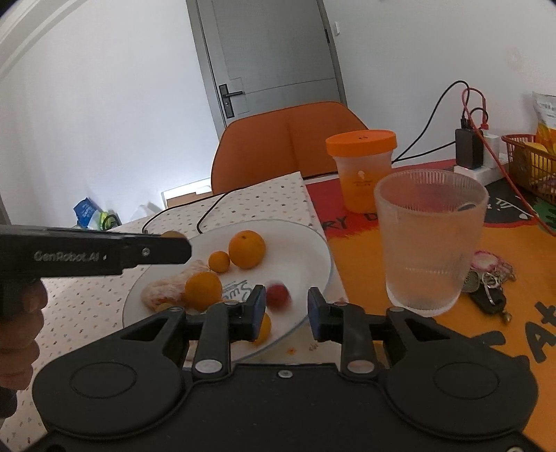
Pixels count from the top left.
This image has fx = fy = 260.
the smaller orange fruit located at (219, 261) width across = 1.0 inches
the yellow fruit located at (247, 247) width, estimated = 1.5 inches
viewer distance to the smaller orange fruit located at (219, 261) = 10.8 inches
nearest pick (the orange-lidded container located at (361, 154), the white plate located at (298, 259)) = the white plate
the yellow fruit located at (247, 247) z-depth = 10.4 inches
